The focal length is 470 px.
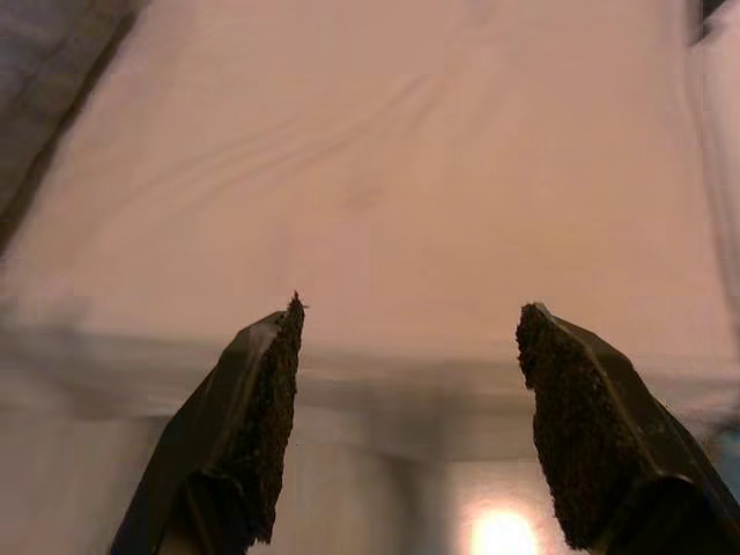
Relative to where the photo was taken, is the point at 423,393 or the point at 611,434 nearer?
the point at 611,434

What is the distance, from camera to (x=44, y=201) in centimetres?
43.4

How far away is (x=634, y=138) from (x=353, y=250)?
0.772 feet

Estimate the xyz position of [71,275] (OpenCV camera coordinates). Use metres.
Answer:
(-0.268, 0.003, 0.418)

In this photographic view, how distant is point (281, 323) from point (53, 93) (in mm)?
458

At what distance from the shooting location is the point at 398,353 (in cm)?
34.2

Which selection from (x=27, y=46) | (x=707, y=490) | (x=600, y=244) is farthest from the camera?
(x=27, y=46)

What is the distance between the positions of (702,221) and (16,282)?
22.17 inches

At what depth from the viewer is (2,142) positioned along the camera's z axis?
39.1cm

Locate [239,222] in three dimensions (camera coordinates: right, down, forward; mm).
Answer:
(-114, -45, 412)

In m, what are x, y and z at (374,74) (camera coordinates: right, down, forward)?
(0.006, -0.197, 0.461)

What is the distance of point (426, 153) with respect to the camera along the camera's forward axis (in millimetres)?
403

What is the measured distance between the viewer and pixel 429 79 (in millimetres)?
442

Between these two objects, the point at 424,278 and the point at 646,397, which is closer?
the point at 646,397

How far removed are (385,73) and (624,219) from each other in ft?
0.86

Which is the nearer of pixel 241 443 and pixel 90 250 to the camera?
pixel 241 443

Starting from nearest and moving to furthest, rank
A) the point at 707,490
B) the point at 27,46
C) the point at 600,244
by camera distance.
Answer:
1. the point at 707,490
2. the point at 600,244
3. the point at 27,46

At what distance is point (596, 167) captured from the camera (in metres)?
0.35

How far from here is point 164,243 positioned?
416mm

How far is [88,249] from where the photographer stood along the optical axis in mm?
426

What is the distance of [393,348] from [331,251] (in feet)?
0.31

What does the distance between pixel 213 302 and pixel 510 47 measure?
0.35m

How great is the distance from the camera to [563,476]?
85 mm
